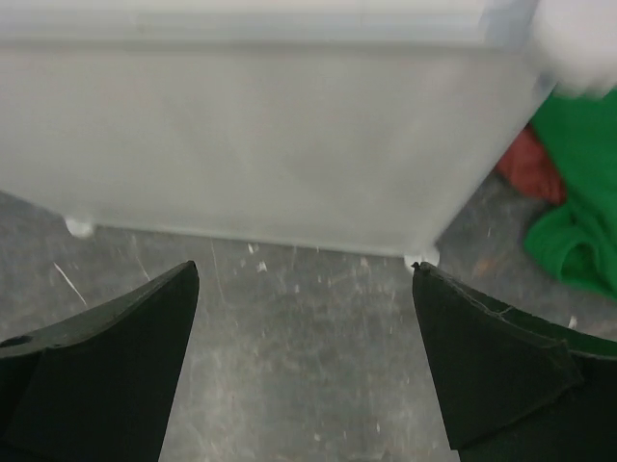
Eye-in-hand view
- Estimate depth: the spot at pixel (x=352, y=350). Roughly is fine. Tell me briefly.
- About 38 cm.
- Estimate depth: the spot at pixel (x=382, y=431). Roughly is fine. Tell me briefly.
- About 36 cm.
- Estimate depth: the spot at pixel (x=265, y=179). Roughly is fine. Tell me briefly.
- About 24 cm.
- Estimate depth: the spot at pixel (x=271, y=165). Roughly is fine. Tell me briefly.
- About 22 cm.
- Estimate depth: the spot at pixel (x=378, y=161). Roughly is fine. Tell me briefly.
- About 19 cm.
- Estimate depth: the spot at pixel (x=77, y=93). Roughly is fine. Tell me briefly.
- About 17 cm.
